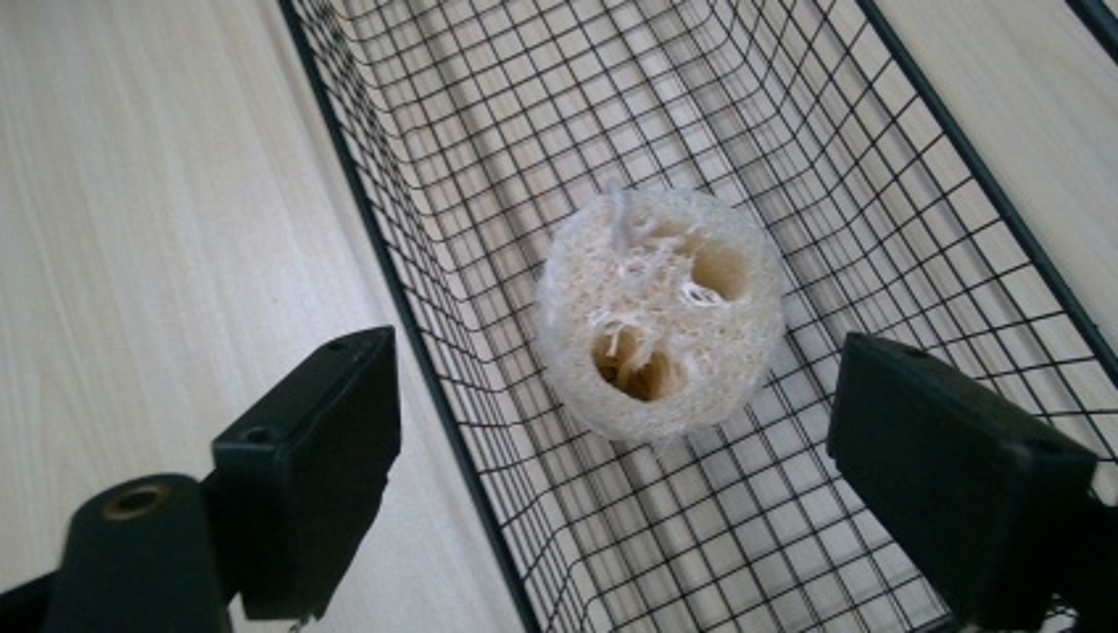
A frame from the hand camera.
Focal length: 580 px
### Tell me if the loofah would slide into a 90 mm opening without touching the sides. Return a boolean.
True

